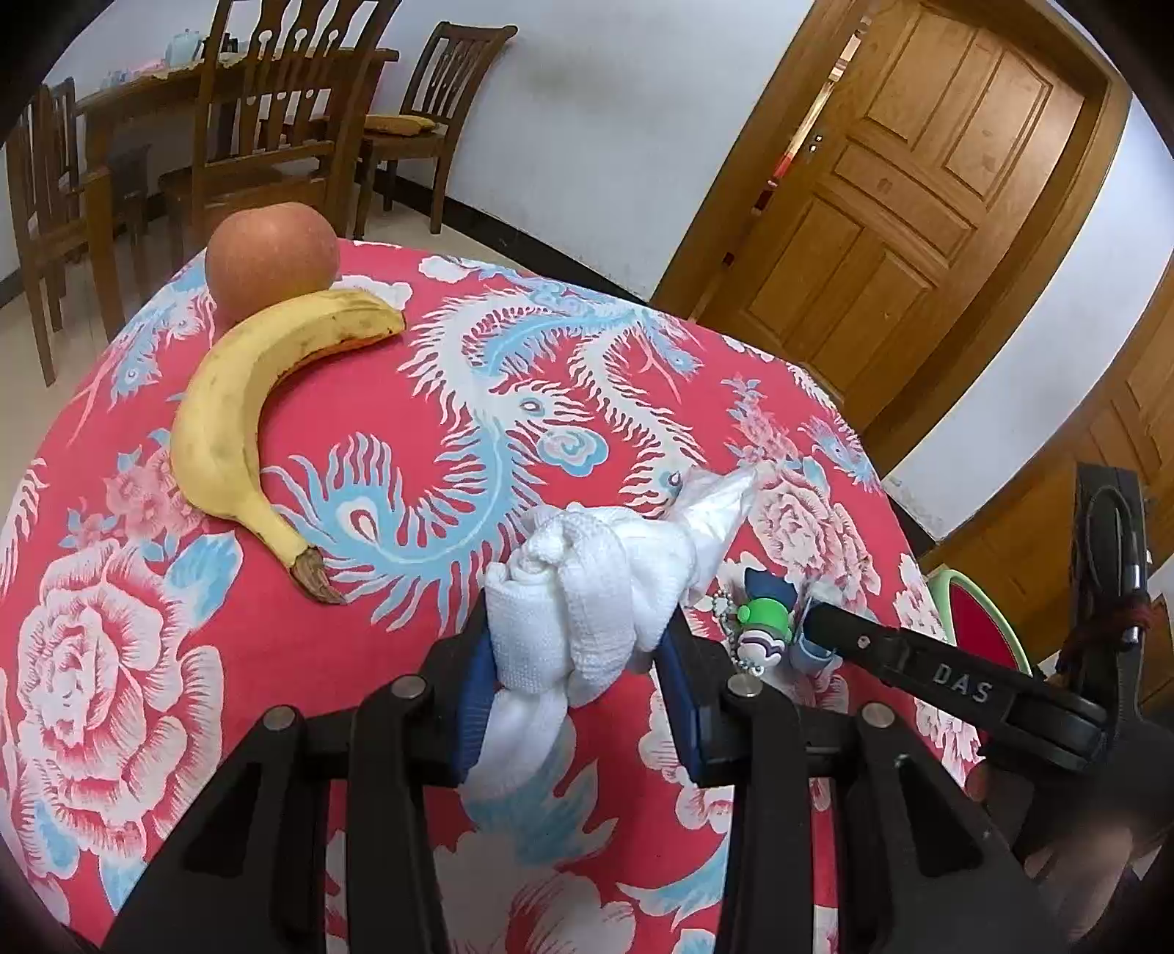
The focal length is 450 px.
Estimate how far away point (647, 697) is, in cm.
15.2
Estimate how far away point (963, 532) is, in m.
1.168
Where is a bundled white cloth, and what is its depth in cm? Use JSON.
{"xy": [580, 604], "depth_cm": 9.4}
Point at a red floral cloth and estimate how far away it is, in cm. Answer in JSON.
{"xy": [409, 465], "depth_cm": 17.7}
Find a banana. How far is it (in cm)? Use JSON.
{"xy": [213, 435], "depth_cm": 11.7}
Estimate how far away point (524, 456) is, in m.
0.204
